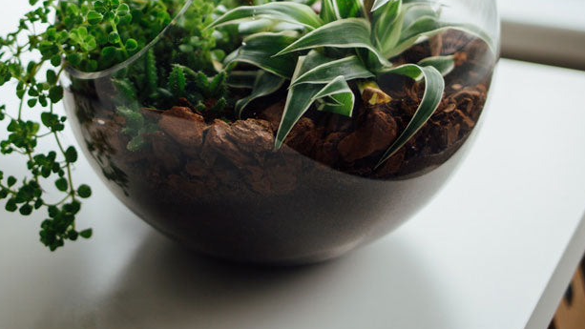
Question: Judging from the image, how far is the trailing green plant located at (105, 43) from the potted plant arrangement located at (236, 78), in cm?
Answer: 6.9

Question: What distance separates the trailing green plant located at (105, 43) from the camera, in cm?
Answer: 61.5

